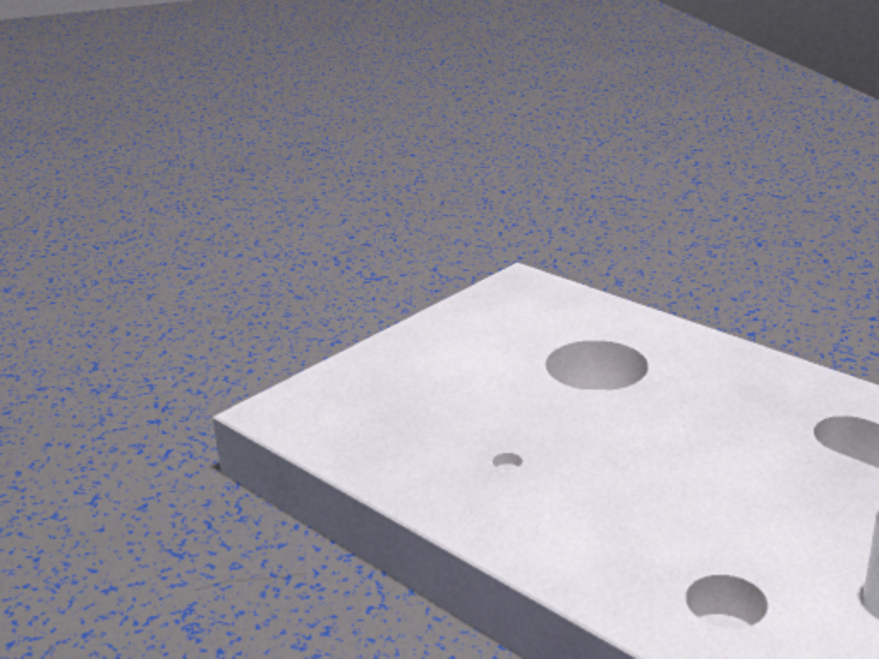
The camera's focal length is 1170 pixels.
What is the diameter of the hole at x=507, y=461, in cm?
approximately 0.7 cm
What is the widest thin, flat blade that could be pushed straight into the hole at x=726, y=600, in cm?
approximately 1.5 cm
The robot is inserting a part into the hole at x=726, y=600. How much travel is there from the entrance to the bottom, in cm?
approximately 1.0 cm
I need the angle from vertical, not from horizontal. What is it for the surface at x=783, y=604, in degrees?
approximately 90 degrees
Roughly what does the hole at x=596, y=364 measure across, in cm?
approximately 2.7 cm
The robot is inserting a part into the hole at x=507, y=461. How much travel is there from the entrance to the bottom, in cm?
approximately 0.3 cm
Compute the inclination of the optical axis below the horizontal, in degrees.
approximately 28 degrees
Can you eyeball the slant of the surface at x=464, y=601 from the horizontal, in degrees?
approximately 90 degrees
